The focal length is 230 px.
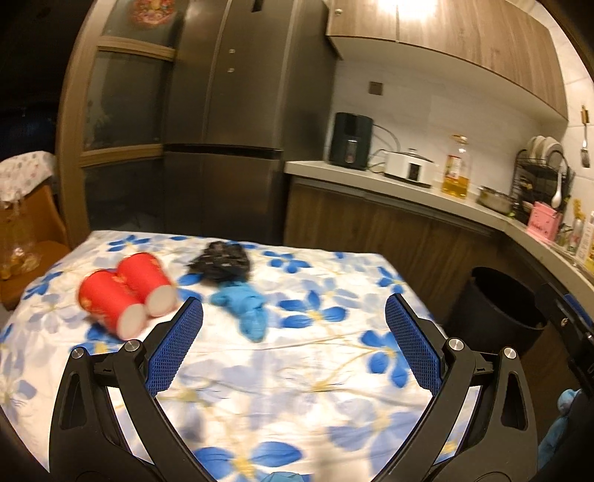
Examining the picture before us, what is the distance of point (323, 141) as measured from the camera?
1306mm

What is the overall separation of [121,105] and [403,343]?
136.5cm

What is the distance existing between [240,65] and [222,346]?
0.982 m

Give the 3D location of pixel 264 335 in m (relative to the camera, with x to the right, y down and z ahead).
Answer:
(-0.038, 0.123, 0.259)

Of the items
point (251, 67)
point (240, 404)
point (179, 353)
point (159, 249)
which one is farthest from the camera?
point (251, 67)

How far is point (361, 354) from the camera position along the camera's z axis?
0.804 ft

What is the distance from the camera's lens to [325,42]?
35.19 inches

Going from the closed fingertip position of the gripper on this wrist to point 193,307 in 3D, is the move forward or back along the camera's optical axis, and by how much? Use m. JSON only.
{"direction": "back", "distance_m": 0.031}

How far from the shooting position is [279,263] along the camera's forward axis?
436 mm

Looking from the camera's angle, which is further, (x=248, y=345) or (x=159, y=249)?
(x=159, y=249)

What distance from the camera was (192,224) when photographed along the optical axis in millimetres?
1095

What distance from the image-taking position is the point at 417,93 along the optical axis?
103.6 cm

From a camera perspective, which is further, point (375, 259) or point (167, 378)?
point (375, 259)

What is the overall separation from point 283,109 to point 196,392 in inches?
34.63

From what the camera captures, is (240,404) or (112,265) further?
(112,265)

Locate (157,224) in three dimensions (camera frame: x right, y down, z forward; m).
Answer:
(-0.863, -0.073, 1.241)

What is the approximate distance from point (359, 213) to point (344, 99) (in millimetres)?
855

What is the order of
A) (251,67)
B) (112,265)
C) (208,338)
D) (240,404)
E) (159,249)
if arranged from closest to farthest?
(240,404) < (208,338) < (112,265) < (159,249) < (251,67)

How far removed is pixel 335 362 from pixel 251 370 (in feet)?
0.317

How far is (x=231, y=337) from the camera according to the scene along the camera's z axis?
24.8 centimetres

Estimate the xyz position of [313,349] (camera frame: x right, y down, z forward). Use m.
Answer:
(0.023, 0.137, 0.248)

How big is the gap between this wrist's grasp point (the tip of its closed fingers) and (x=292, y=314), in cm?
19.0

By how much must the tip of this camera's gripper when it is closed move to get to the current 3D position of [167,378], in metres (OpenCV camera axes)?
(-0.049, 0.021, -0.065)

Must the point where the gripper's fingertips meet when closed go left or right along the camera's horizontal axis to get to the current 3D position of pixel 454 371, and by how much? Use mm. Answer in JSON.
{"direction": "right", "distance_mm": 52}

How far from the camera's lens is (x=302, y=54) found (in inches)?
28.83

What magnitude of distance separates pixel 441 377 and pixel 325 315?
10.49 inches

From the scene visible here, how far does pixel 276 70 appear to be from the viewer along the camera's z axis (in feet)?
2.254
